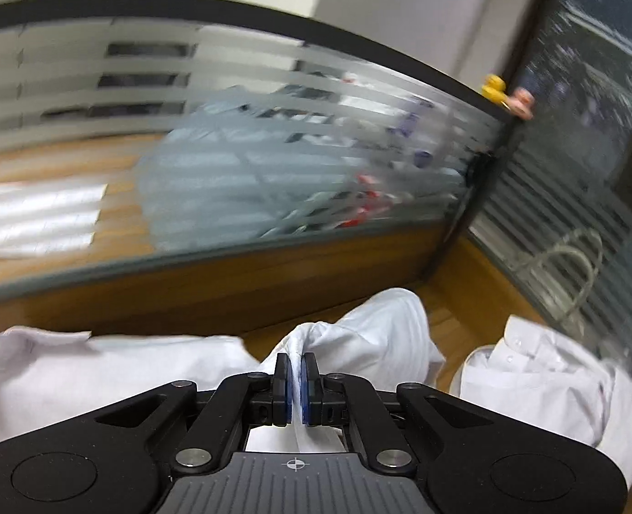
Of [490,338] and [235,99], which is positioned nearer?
[235,99]

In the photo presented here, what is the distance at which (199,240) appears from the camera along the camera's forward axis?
313 millimetres

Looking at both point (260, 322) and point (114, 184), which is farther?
point (260, 322)

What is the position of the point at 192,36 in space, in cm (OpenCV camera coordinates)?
(-8.3, -15.3, 18.6)

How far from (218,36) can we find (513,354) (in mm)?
545

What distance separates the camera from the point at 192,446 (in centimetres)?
6.6

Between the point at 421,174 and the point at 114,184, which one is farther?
the point at 421,174

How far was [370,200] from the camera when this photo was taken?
413 mm

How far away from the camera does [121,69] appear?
17.6 centimetres

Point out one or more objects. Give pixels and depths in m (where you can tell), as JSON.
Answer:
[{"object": "desk", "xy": [449, 324], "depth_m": 0.580}, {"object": "striped glass partition", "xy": [253, 151]}, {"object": "white shirt", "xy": [371, 338]}]

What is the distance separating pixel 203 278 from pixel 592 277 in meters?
0.54

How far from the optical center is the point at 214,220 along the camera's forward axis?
12.21 inches

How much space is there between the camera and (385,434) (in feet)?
0.24

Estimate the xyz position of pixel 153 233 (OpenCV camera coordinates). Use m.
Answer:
(-0.145, -0.022, 0.279)

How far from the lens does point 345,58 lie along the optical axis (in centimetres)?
25.7

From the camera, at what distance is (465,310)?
581 millimetres

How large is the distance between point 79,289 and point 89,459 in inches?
9.86

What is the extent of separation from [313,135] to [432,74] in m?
0.15
